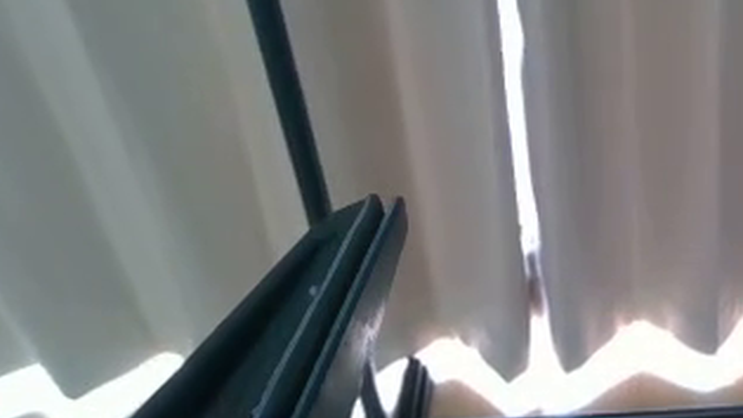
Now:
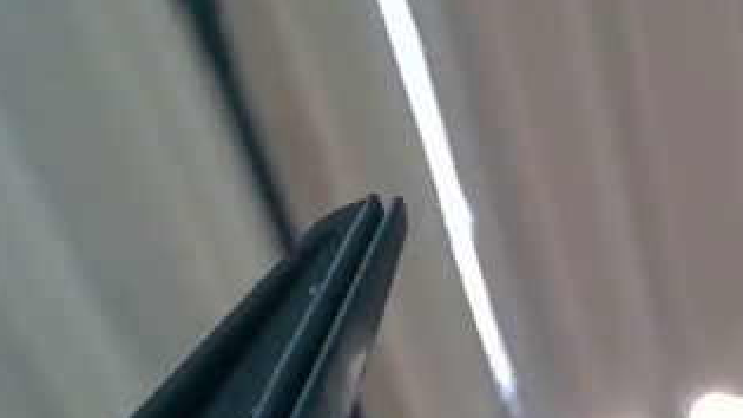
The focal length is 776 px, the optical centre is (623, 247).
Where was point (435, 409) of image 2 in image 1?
[451, 245]
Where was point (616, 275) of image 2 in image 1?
[689, 150]
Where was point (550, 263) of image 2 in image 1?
[615, 116]
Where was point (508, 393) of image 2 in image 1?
[533, 250]
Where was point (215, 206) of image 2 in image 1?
out of view
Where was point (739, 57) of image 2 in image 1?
out of view
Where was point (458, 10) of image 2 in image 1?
out of view
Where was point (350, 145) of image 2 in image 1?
out of view
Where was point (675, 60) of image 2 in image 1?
out of view
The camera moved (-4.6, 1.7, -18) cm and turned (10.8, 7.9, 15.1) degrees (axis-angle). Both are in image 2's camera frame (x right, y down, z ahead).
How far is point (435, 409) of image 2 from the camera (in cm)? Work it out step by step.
Same point in image 1: (451, 245)
Lens distortion: small
Without the rotation = (451, 245) rotated by (-10.8, -7.9, -15.1) degrees = (356, 458)
Parallax in x = 356 - 435 = -79 px
Pixels from centre = 356 - 623 = -267 px
Depth = (focal length × move right - pixels from centre × move ahead) / parallax = (776 × (-4.6) - (-267) × (-18)) / (-79) = (-3569.6 - 4806) / (-79) = -8375.6 / (-79) = 106.0 cm
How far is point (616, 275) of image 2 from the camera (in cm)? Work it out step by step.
Same point in image 1: (689, 150)
Lens distortion: small
Without the rotation = (689, 150) rotated by (-10.8, -7.9, -15.1) degrees = (574, 296)
Parallax in x = 574 - 616 = -42 px
Pixels from centre = 574 - 623 = -49 px
Depth = (focal length × move right - pixels from centre × move ahead) / parallax = (776 × (-4.6) - (-49) × (-18)) / (-42) = (-3569.6 - 882) / (-42) = -4451.6 / (-42) = 106.0 cm
